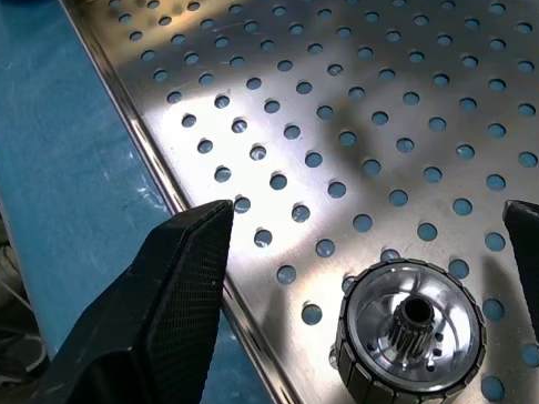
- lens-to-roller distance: 0.095 metres
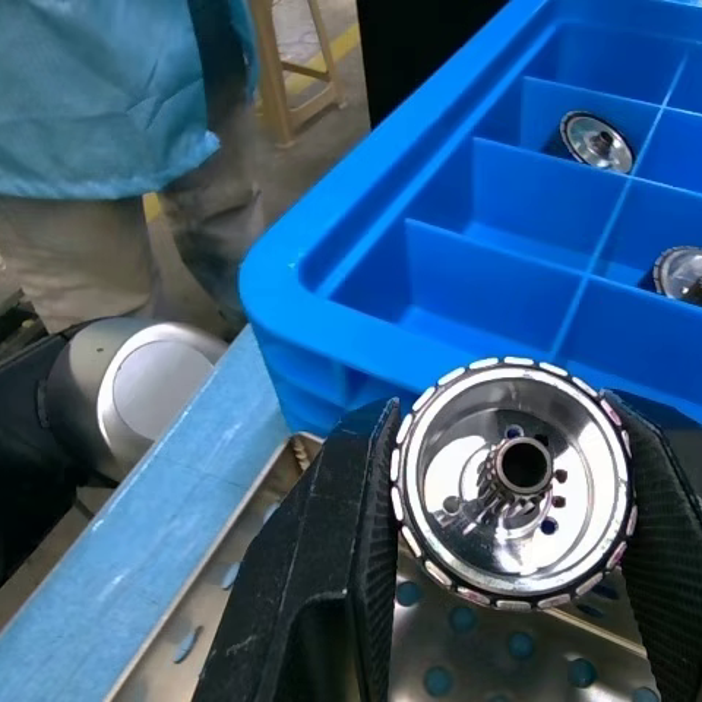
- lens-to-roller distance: 0.079 metres
